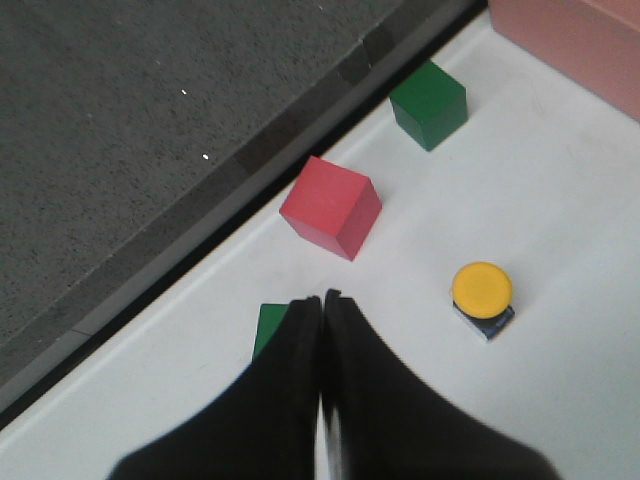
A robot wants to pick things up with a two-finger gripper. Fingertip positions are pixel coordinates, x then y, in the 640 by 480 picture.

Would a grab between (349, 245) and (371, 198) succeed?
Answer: No

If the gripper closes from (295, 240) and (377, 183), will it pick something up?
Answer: Yes

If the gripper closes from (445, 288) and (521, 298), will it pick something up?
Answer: Yes

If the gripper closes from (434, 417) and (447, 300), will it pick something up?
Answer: No

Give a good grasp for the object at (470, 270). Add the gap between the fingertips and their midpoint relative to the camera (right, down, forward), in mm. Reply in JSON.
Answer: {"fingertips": [[439, 300], [528, 298]], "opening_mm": 61, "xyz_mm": [117, 59, 358]}

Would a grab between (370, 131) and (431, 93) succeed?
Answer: No

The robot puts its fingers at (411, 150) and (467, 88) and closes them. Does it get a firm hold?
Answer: Yes

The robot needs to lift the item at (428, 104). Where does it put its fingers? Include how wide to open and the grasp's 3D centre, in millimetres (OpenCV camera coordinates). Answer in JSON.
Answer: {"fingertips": [[402, 138], [469, 95]], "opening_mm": 73, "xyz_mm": [107, -94, 460]}

